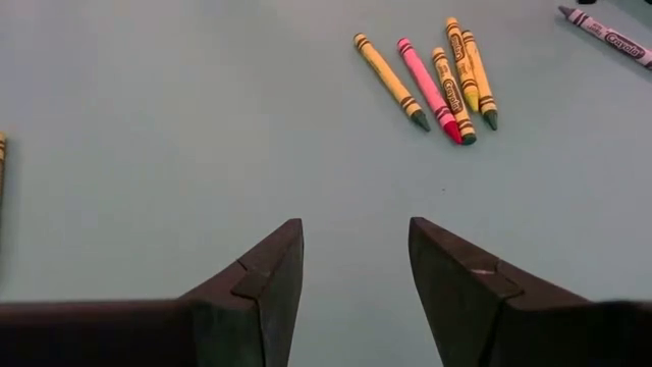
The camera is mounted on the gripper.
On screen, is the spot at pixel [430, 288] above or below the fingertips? In the camera image, the spot at pixel [430, 288] is below the fingertips.
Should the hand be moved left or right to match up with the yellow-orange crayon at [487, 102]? That's right.
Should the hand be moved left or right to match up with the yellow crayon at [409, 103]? That's right.
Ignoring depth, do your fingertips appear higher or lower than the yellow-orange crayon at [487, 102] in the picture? The fingertips are lower in the picture.
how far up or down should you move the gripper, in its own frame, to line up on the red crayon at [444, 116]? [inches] Shift 0.9 in up.
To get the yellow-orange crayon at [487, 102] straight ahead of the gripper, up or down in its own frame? Move up.
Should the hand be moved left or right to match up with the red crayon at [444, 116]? That's right.
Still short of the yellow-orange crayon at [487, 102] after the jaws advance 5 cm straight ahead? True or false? True
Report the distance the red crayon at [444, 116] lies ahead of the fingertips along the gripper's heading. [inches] Estimated 4.1 in.
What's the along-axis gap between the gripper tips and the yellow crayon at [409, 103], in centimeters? About 11.0 cm along the axis.
